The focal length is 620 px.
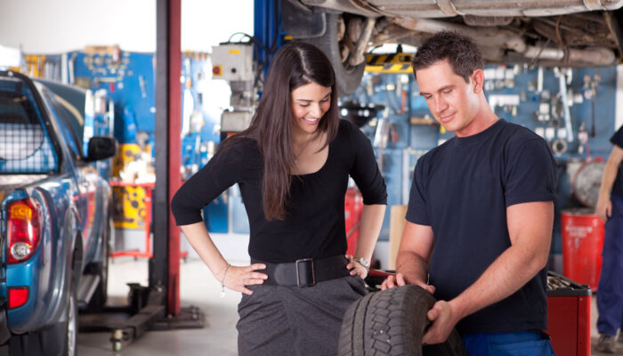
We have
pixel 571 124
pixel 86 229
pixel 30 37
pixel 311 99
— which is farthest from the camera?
pixel 30 37

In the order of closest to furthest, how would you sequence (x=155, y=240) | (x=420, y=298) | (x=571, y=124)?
1. (x=420, y=298)
2. (x=155, y=240)
3. (x=571, y=124)

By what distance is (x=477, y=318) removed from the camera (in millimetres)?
1595

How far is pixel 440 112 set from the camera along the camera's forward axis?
161 cm

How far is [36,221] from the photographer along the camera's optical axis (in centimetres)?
297

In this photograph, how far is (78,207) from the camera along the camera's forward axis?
3.87 meters

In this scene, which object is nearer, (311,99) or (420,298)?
(420,298)

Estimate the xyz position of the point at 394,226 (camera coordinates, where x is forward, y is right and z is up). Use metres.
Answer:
(6.33, 0.85, -0.49)

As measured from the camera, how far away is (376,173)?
2.36 m

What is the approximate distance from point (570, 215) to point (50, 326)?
538 centimetres

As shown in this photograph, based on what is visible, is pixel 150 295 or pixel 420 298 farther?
pixel 150 295

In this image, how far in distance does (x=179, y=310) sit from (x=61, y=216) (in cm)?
216

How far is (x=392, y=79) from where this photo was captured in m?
7.83

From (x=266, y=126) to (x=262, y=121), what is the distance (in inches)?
0.9

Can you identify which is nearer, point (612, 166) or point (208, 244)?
point (208, 244)

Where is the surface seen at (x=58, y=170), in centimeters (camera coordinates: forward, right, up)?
(386, -157, 5)

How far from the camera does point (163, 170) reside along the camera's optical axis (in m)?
5.08

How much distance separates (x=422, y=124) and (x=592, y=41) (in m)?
2.85

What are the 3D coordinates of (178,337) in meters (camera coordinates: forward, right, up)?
(4.75, -1.02, -1.22)

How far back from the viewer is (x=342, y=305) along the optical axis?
205 cm

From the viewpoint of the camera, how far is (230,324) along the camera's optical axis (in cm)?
516

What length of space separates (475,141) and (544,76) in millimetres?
6468

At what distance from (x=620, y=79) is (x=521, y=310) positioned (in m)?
6.69
